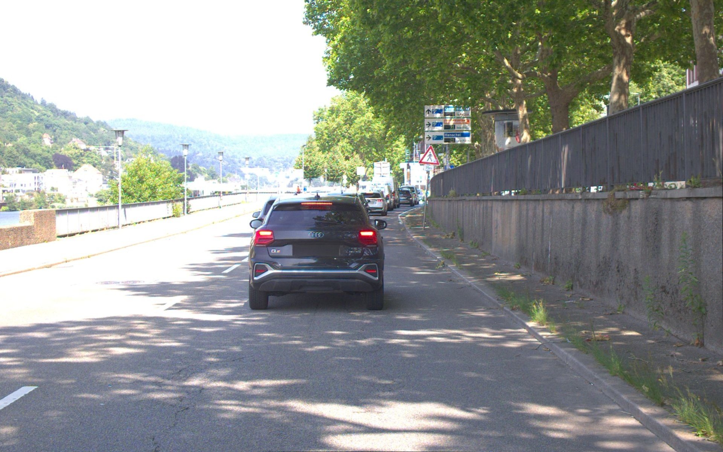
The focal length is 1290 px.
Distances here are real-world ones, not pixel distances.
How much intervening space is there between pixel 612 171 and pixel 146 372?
869 centimetres

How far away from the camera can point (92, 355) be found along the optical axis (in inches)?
477

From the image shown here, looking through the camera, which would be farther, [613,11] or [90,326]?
[613,11]

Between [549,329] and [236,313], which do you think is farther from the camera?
[236,313]

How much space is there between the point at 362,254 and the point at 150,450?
8.81 metres

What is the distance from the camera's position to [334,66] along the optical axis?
2064 inches

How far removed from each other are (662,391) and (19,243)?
3071 centimetres

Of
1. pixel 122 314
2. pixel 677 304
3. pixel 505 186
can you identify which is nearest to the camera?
pixel 677 304

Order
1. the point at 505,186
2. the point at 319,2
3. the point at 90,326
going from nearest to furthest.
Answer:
1. the point at 90,326
2. the point at 505,186
3. the point at 319,2

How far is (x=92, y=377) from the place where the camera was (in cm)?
1081

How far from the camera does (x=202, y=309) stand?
55.4ft

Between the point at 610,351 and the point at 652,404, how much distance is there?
279 centimetres

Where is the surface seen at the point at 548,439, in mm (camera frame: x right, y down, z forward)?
(1204, 1382, 8222)

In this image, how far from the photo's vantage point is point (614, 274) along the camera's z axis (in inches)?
653

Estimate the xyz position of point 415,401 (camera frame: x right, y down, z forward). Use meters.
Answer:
(0.42, 1.34, 9.65)

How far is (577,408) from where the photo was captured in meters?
9.40

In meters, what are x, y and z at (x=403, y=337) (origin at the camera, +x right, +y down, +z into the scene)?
(0.47, 1.24, 13.90)

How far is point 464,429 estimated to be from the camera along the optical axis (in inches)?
336

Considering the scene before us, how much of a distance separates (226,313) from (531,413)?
776cm

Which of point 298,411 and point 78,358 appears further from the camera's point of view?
point 78,358

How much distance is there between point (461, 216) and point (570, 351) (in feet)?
103

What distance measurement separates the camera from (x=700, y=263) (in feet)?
39.4

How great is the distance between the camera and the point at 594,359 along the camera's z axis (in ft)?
37.4
